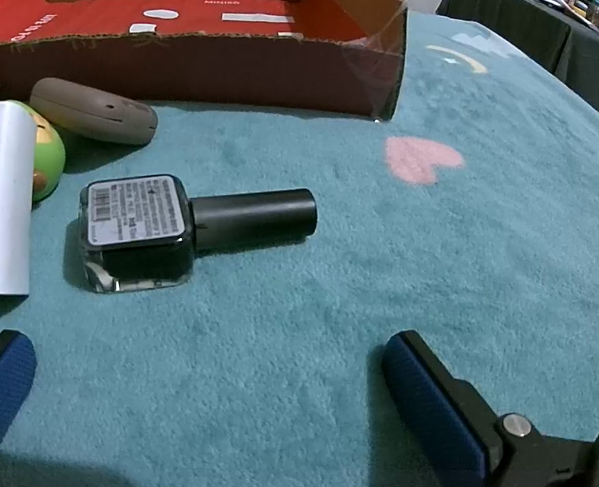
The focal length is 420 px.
What is the direct line distance between point <189, 268> and point <72, 153> (millimeters)? Reply in plain English.
The distance is about 89 millimetres.
what is distance of point <268, 288> to the camera
(Unit: millimeters) Reply in plain English.
About 130 millimetres.
How far are point <286, 172> and point <416, 167> from each other (millimeters)? Reply in plain English.
Straight line: 66 millimetres.
Find the distance between point <416, 167> and the camera. (Unit: millimeters) Reply in plain English.
Depth: 195 millimetres.
Is the distance from the camera to point <126, 418> smaller than the distance from the camera to point <286, 172>? (yes/no)
Yes
How far into the scene is point <479, 302>, counting from the camera (millimeters)? Reply in plain English.
Approximately 140 millimetres.
